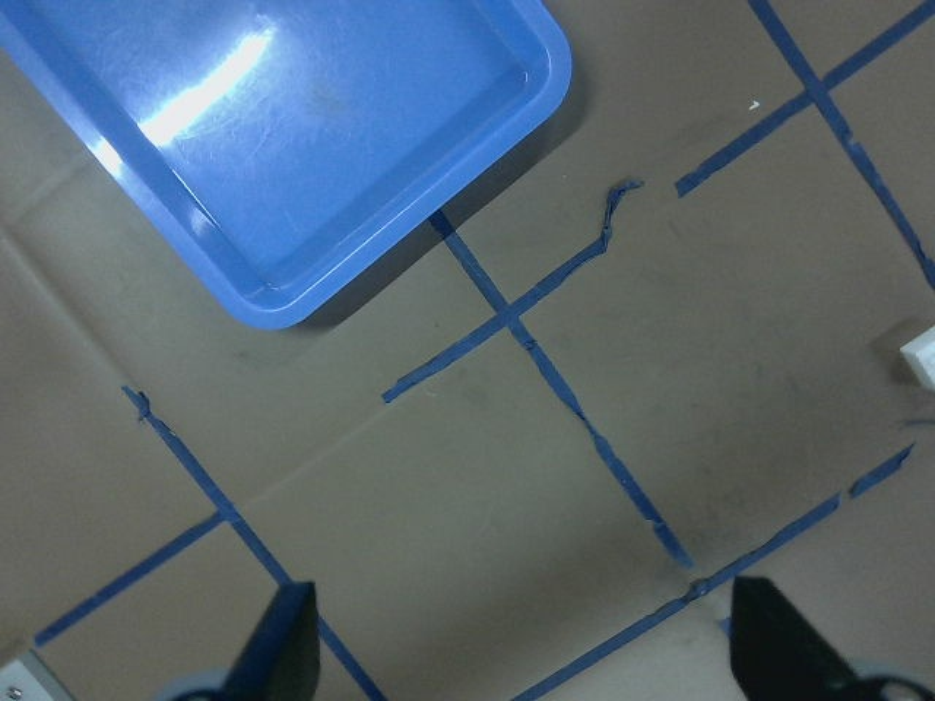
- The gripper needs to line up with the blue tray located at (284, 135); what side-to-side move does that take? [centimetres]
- 13.3 cm left
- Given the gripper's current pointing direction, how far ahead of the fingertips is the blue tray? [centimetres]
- 29.9 cm
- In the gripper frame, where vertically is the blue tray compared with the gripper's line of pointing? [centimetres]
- 16.5 cm up
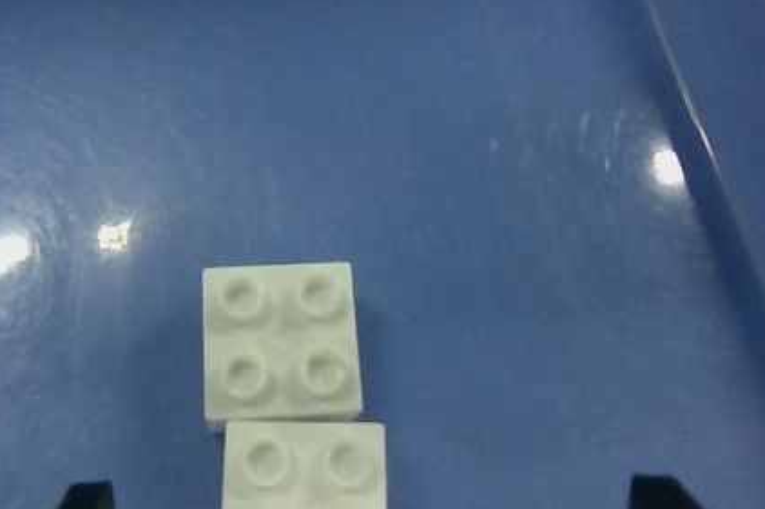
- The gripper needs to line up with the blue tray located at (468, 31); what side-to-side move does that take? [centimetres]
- 3.3 cm right
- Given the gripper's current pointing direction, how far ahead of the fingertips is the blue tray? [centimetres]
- 8.5 cm
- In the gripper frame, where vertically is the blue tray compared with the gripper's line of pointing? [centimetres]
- 9.4 cm up
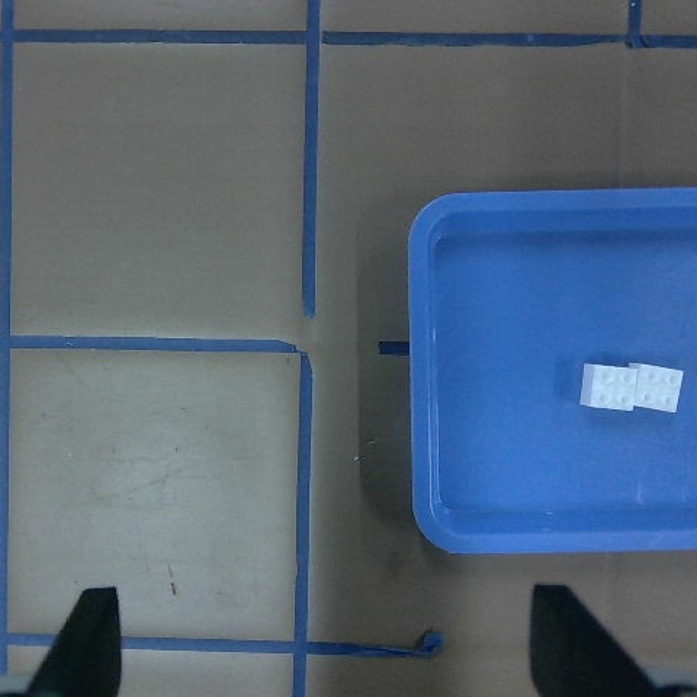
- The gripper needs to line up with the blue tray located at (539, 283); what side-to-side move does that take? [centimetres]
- 19.0 cm right
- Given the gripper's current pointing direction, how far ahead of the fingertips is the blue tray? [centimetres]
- 37.7 cm
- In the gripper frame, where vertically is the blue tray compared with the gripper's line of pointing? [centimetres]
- 6.8 cm up
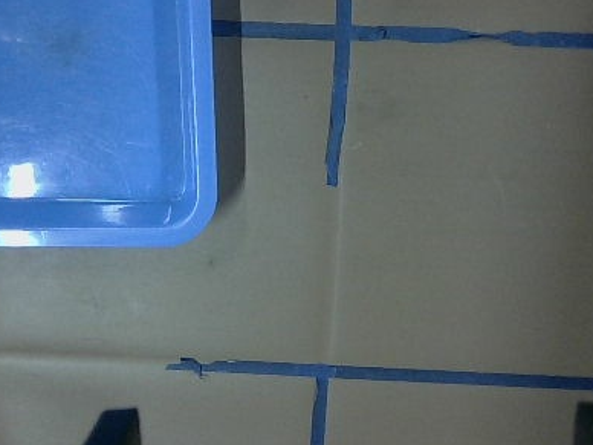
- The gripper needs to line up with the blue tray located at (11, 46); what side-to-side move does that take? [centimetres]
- 20.3 cm left
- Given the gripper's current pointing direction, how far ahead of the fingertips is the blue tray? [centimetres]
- 31.9 cm
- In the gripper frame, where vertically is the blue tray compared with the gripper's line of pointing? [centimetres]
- 10.1 cm up
